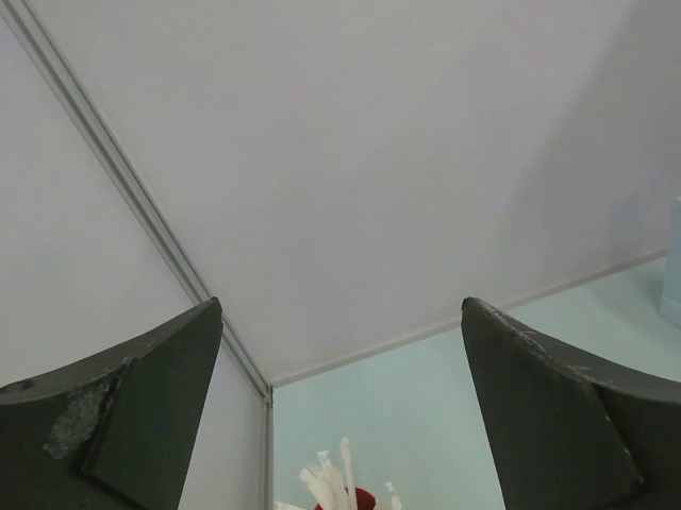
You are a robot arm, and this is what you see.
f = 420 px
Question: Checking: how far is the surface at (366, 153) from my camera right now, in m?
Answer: about 0.731m

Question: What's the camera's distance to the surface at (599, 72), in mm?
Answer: about 718mm

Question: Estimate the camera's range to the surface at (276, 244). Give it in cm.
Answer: about 79.5cm

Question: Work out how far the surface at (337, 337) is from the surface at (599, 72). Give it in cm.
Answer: about 71.2cm

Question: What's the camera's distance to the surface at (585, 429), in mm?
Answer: about 73mm

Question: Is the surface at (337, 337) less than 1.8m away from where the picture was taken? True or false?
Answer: true

